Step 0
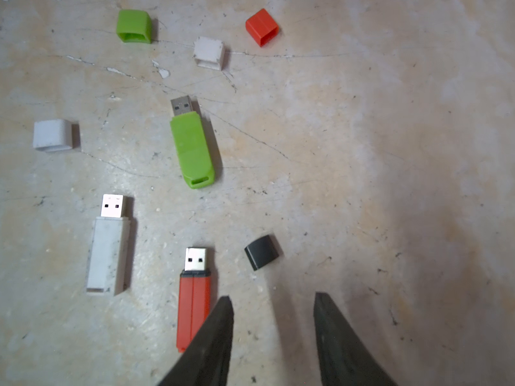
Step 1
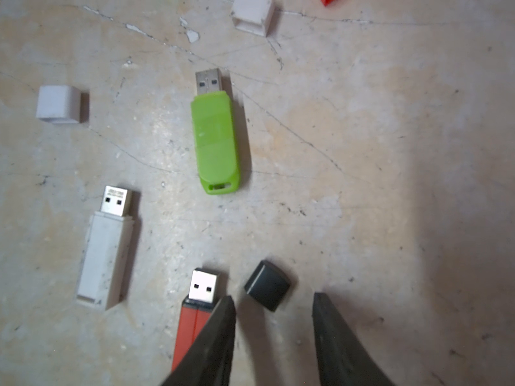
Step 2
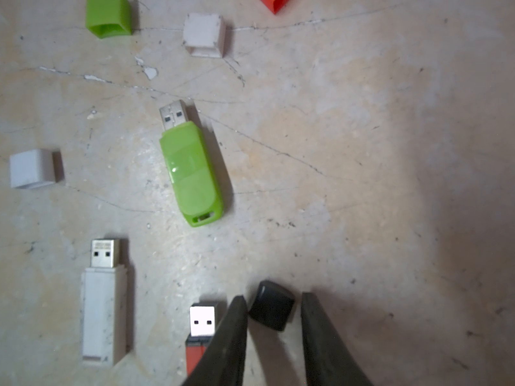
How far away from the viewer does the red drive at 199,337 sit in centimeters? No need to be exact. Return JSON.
{"result_cm": 10}
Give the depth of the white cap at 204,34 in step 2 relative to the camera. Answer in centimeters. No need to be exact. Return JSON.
{"result_cm": 10}
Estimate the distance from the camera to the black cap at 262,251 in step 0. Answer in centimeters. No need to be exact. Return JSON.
{"result_cm": 13}
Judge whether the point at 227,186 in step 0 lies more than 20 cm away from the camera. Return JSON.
{"result": false}
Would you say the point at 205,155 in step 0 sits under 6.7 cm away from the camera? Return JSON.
{"result": false}
